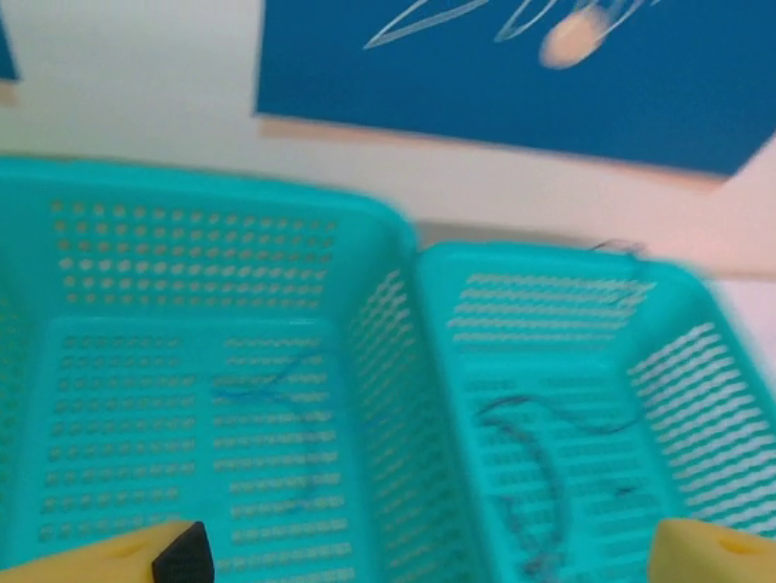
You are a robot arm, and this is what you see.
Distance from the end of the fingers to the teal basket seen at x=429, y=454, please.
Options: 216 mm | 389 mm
216 mm
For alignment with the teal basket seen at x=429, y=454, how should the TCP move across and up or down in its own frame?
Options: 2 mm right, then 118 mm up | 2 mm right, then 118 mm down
2 mm right, then 118 mm down
